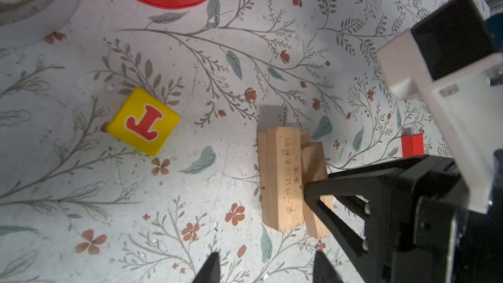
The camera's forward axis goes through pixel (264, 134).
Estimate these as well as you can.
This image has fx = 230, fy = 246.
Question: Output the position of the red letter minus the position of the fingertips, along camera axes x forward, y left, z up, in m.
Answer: [0.043, 0.068, 0.063]

